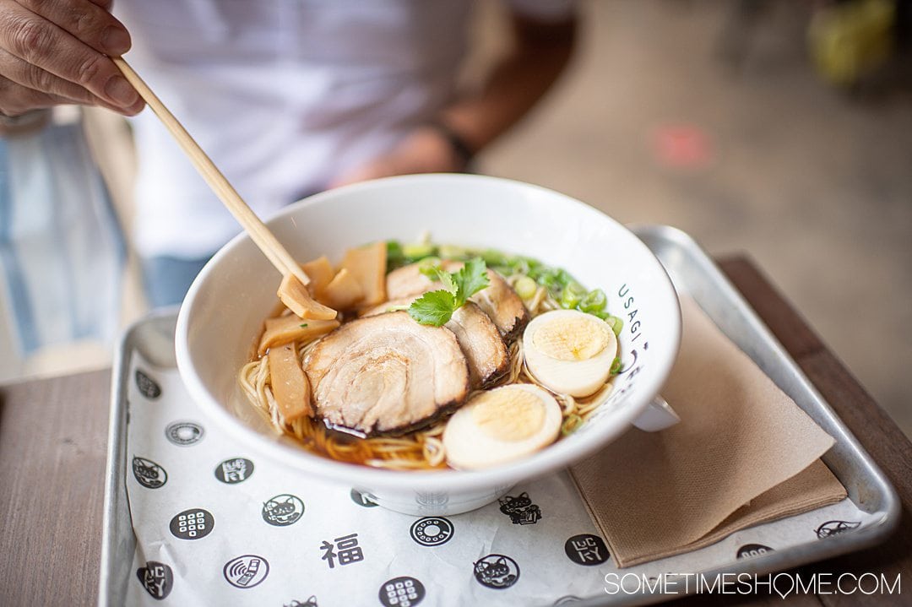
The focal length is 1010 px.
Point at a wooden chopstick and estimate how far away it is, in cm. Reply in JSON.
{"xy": [217, 181], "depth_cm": 44.2}
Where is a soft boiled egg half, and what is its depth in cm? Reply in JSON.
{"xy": [502, 426], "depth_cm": 39.7}
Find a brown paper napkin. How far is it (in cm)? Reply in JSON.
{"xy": [708, 457], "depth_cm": 43.0}
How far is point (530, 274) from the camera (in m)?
0.493
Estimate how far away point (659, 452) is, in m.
0.435
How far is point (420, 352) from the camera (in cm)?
43.5
